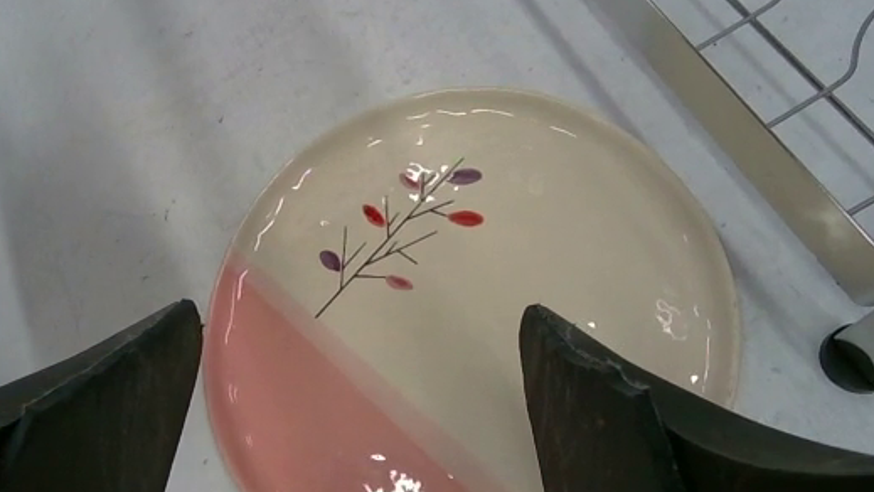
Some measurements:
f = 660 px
Input: the pink-cream floral plate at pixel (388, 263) less than 10 inches from the end effector fingertips
Yes or no?
Output: yes
